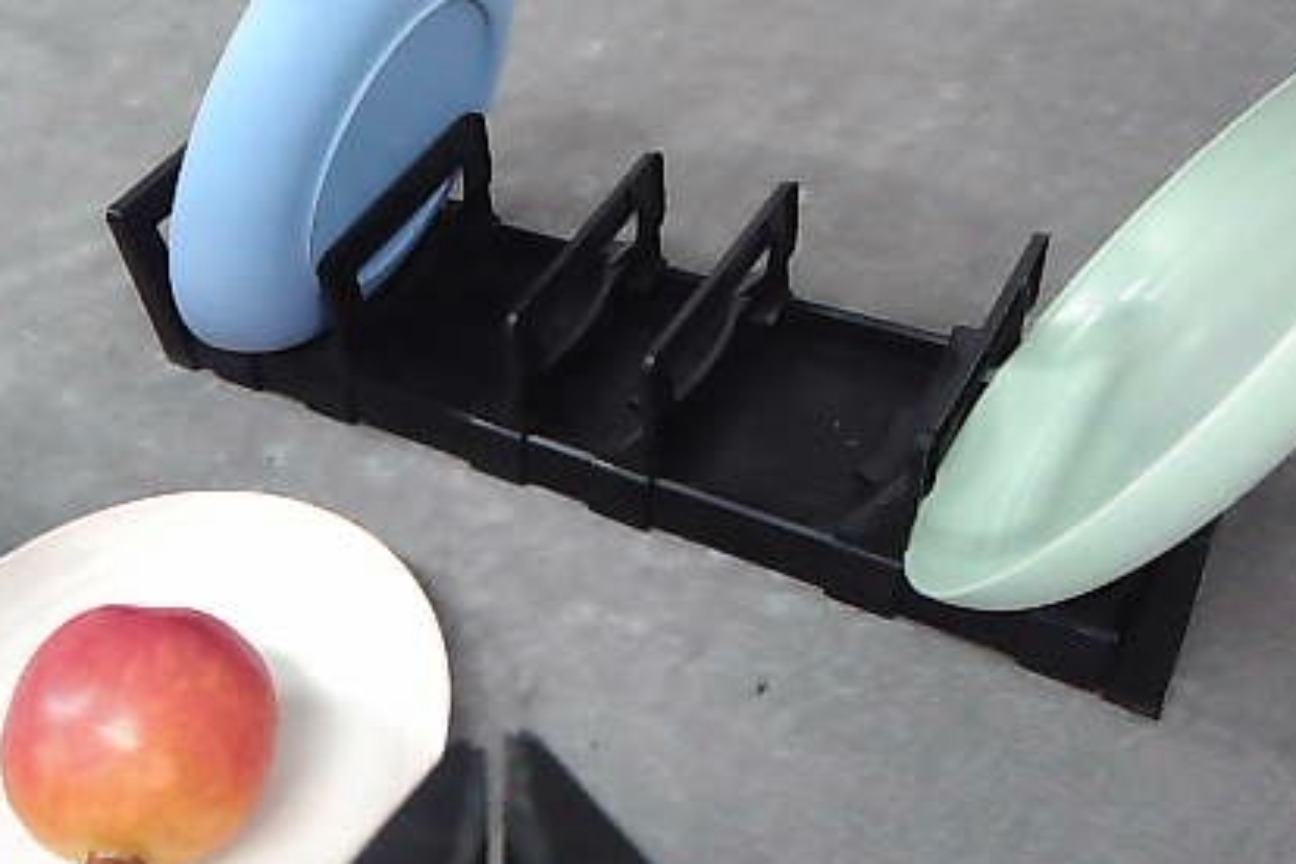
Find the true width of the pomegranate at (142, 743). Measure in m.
0.080 m
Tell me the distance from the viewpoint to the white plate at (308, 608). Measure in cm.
Approximately 48.6 cm.
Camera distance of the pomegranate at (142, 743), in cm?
Roughly 38.7 cm.
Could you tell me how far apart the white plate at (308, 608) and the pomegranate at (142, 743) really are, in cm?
The distance is about 10.7 cm.
